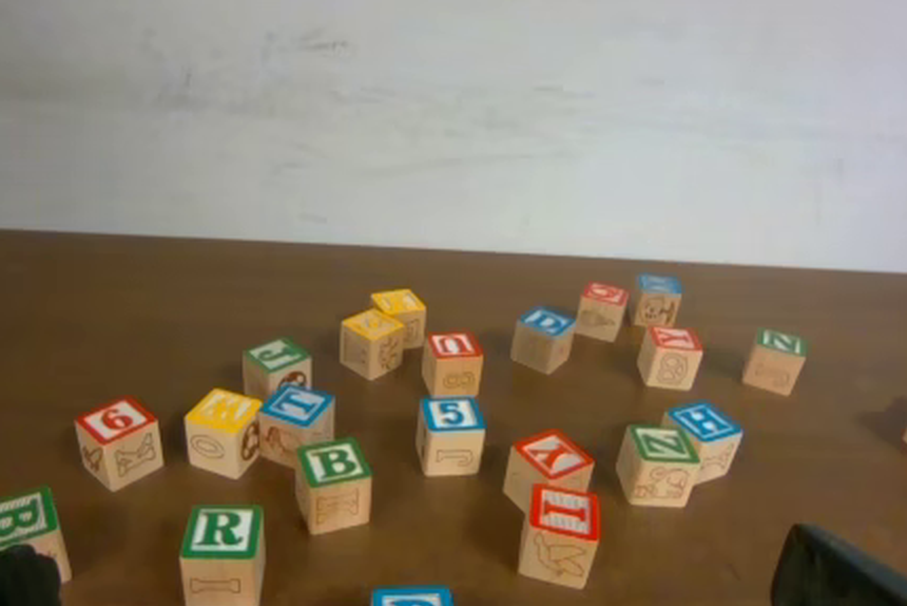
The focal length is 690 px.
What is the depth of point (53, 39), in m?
0.536
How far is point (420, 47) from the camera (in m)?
0.544
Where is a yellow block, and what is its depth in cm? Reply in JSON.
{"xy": [228, 410], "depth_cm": 35.5}
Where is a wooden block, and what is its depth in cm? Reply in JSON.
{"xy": [222, 535], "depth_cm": 28.3}
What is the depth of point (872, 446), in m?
0.412
